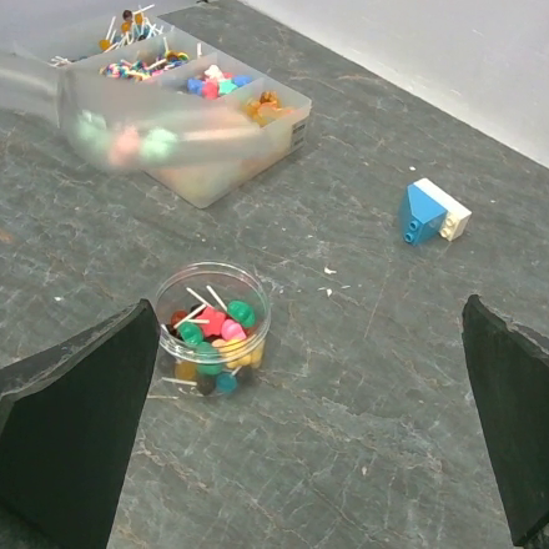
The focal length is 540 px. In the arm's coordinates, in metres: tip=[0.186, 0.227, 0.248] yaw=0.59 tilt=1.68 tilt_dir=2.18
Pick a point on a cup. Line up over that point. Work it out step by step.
Cup: pixel (213, 320)
Where the gripper would land: below the picture
Gap right in the picture: about -0.042 m
Gap up in the picture: about 0.159 m
Picture right, in the arm's axes = (cos(yaw), sin(yaw)) = (cos(0.59), sin(0.59)) = (0.831, 0.556)
Picture up, in the arm's axes = (-sin(yaw), cos(yaw)) = (-0.556, 0.831)
Move = gap right * picture right + gap up * picture up = -0.042 * (0.831, 0.556) + 0.159 * (-0.556, 0.831) = (-0.123, 0.109) m
Goal = tip + move = (0.186, 0.227) + (-0.123, 0.109) = (0.063, 0.336) m
Length of the move = sqrt((-0.123)^2 + 0.109^2) = 0.164 m
Lined up before moving (within 0.02 m)? 0.164 >= 0.02, so no
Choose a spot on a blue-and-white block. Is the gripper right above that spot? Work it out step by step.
Blue-and-white block: pixel (434, 210)
Where the gripper would land: below the picture
Gap right in the picture: about 0.153 m
Gap up in the picture: about 0.310 m
Picture right, in the arm's axes = (cos(yaw), sin(yaw)) = (cos(0.59), sin(0.59)) = (0.831, 0.556)
Picture up, in the arm's axes = (-sin(yaw), cos(yaw)) = (-0.556, 0.831)
Move = gap right * picture right + gap up * picture up = 0.153 * (0.831, 0.556) + 0.310 * (-0.556, 0.831) = (-0.045, 0.343) m
Goal = tip + move = (0.186, 0.227) + (-0.045, 0.343) = (0.141, 0.570) m
Length of the move = sqrt((-0.045)^2 + 0.343^2) = 0.346 m
Lined up (within 0.02 m)? 0.346 >= 0.02, so no
